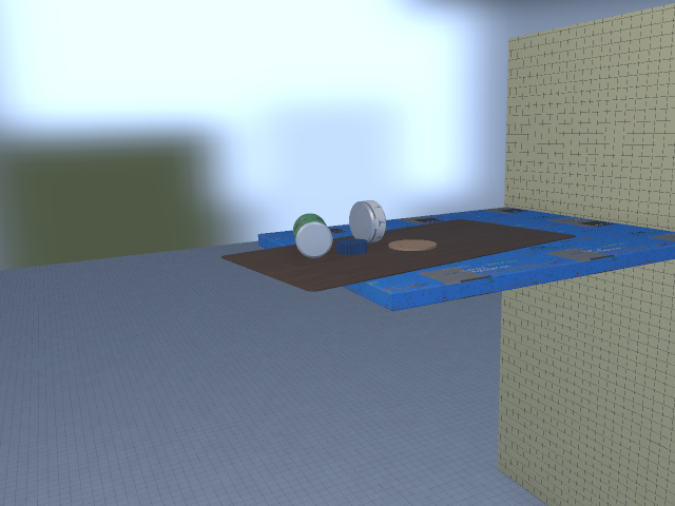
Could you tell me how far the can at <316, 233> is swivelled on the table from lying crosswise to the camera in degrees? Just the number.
83
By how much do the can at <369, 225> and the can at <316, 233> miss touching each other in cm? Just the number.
6
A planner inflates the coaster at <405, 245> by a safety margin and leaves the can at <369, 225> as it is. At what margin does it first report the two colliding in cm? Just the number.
2
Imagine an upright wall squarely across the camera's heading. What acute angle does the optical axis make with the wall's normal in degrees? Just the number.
12
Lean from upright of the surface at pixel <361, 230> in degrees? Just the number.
0
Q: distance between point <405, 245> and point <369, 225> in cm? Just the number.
8
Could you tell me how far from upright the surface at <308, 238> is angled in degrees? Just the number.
0
